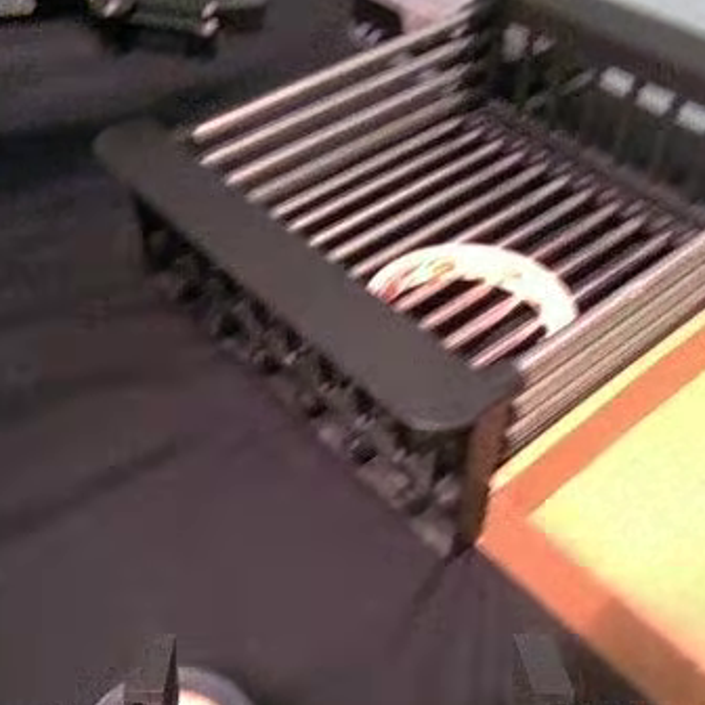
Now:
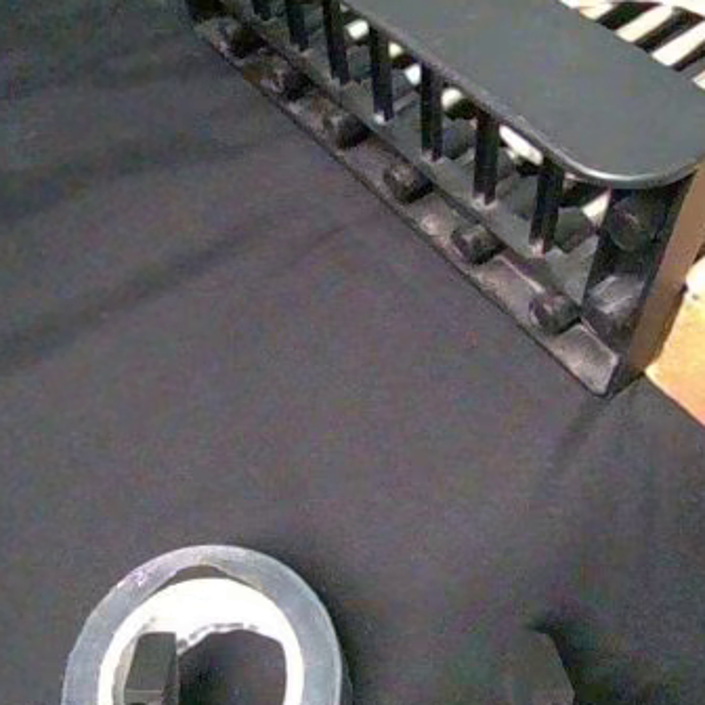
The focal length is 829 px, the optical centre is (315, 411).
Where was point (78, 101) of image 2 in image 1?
[59, 330]
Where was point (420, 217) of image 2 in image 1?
[319, 429]
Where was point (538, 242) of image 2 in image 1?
[401, 449]
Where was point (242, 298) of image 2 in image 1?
[188, 486]
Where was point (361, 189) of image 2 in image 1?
[277, 406]
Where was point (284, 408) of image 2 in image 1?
[221, 568]
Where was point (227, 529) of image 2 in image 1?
[179, 659]
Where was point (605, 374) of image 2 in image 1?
[447, 544]
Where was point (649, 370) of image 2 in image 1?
[476, 542]
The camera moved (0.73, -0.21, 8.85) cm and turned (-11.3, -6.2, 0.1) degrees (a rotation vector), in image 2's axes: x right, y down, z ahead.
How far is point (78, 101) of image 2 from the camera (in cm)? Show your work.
Match in image 1: (59, 330)
Lens distortion: small
With the camera's turn undone = (59, 330) rotated by (11.3, 6.2, -0.1) degrees = (146, 164)
Shift in x = 146 - 78 = 68 px
Pixels from centre = 146 - 315 = -169 px
Depth = (focal length * move right - pixels from centre * move ahead) / shift = (829 * 0.73 - (-169) * 8.85) / 68 = (605.17 - (-1495.65)) / 68 = 2100.82 / 68 = 30.9 cm
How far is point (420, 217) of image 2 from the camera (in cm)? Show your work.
Match in image 1: (319, 429)
Lens distortion: small
With the camera's turn undone = (319, 429) rotated by (11.3, 6.2, -0.1) degrees = (410, 263)
Shift in y = 263 - 217 = 46 px
Pixels from centre = 263 - 411 = -148 px
Depth = (focal length * move down - pixels from centre * move ahead) / shift = (829 * (-0.21) - (-148) * 8.85) / 46 = (-174.09 - (-1309.8)) / 46 = 1135.71 / 46 = 24.7 cm
